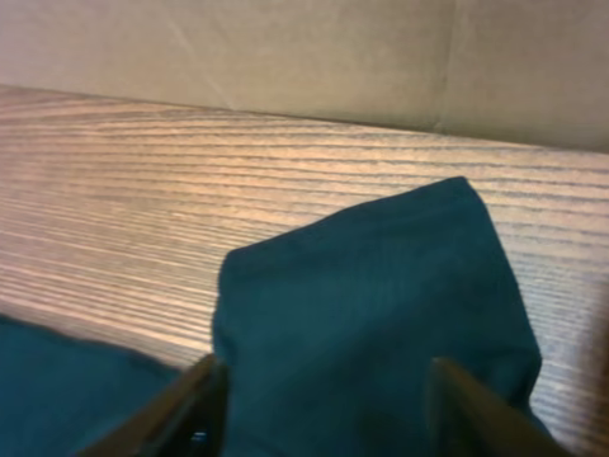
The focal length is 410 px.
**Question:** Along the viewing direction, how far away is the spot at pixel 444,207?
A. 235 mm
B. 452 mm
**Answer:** A.

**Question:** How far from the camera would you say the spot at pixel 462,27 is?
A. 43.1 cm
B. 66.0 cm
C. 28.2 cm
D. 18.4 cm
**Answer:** D.

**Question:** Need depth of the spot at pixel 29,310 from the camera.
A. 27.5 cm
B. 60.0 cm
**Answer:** A.

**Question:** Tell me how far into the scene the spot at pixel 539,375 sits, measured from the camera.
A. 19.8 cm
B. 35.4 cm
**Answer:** A.

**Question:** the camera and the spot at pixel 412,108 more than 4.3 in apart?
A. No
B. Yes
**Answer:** B.

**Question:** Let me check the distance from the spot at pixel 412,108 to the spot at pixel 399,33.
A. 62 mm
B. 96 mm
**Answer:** A.

